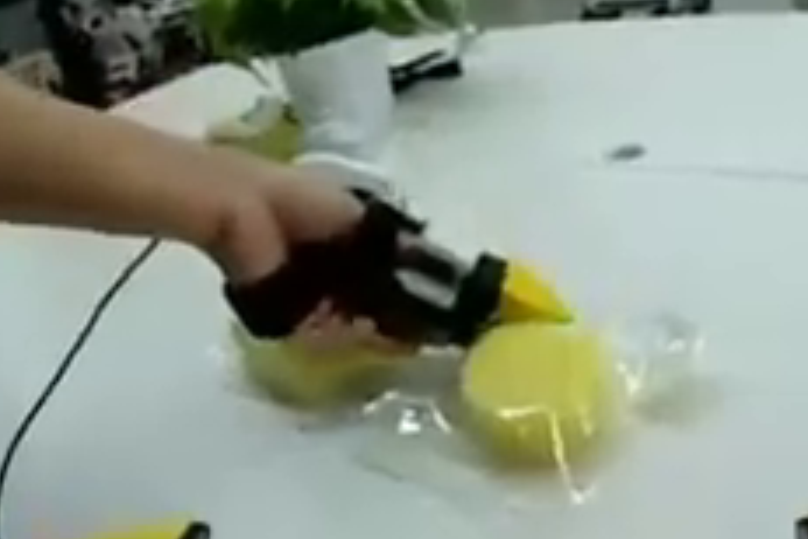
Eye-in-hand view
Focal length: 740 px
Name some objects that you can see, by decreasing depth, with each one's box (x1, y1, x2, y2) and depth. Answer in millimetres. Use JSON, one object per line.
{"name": "yellow round object", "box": [206, 108, 304, 161], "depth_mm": 886}
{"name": "yellow round object", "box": [234, 326, 406, 410], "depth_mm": 434}
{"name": "yellow round object", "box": [462, 322, 623, 469], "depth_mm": 342}
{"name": "clear plastic bag", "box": [357, 315, 707, 504], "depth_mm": 336}

